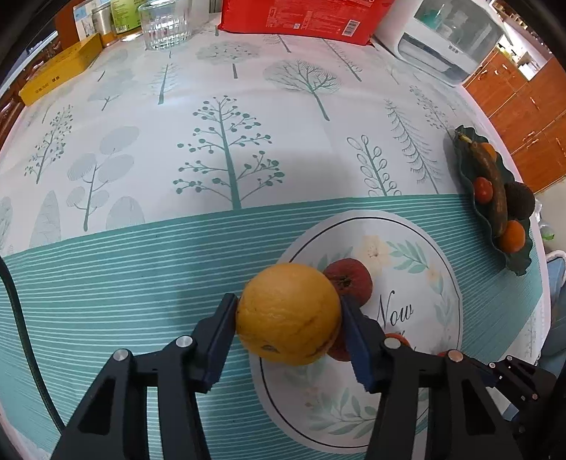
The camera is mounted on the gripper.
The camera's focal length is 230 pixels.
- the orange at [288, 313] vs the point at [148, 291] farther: The point at [148, 291].
